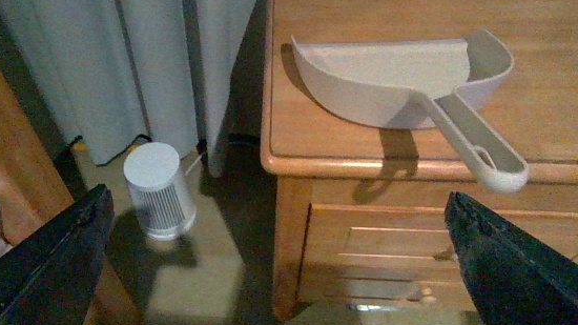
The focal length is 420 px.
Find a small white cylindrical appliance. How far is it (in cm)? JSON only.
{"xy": [158, 189], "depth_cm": 78.0}
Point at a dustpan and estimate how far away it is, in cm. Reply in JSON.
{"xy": [389, 74], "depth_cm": 48.2}
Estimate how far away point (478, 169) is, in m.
0.28
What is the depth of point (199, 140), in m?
1.05
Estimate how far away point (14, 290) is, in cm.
6.6
